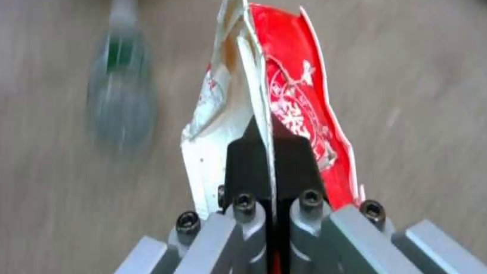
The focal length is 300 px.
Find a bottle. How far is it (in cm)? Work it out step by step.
Pixel: (120, 95)
Edge pixels: (91, 73), (151, 73)
Size in pixels = 151 - 91 = 60 px
True size ≈ 5.2 cm
Distance = focal length × true size / size in pixels = 300 × 5.2 / 60 = 26.0 cm
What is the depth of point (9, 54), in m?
0.32
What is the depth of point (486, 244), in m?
0.29
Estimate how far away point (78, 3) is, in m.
0.39
